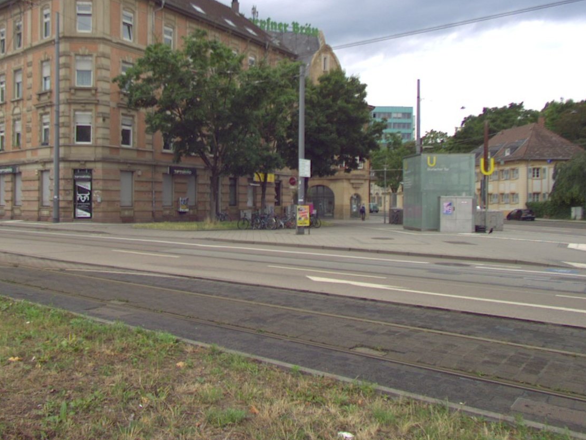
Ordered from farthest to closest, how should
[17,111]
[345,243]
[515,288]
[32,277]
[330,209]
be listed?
[330,209] > [17,111] > [345,243] > [515,288] > [32,277]

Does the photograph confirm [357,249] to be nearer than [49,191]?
Yes

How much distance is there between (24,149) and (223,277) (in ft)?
98.6

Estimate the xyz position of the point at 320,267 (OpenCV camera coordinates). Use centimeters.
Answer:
(65, 113, 1355)

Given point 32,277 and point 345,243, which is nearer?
point 32,277

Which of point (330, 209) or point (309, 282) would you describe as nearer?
point (309, 282)

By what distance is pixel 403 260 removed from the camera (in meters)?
15.9

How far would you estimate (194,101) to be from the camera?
1116 inches

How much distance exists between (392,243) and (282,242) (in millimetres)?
4090

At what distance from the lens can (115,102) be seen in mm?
33084

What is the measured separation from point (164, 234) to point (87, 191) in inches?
614

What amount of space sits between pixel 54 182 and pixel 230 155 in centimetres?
1103

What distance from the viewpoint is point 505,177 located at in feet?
254

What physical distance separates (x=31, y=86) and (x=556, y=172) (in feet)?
194

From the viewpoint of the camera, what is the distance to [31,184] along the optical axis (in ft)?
110

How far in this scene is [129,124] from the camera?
34.5 meters

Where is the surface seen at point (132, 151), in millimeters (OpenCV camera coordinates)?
(-10786, -4472, 34419)

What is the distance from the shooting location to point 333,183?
60569 millimetres

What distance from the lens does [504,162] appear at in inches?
3012

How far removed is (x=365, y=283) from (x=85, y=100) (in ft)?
89.5

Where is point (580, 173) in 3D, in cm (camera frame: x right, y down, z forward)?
(3140, -510, 6421)

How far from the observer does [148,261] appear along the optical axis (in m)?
13.4

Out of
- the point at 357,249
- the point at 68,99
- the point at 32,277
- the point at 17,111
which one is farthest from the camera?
the point at 17,111
